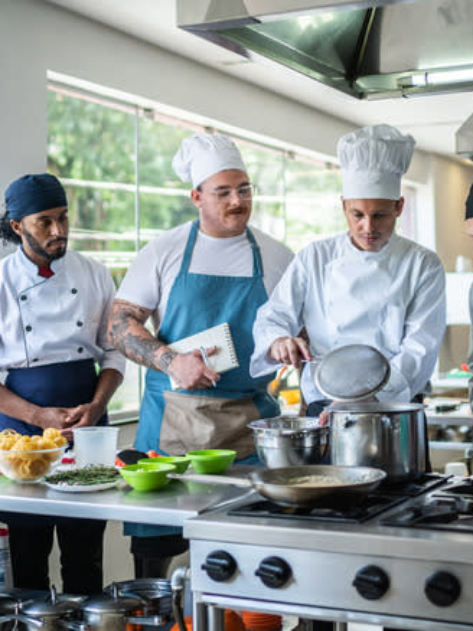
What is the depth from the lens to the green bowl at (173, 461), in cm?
228.9
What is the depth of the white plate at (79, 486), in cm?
210.5
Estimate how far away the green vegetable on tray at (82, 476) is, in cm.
219.1
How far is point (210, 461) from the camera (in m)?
2.349
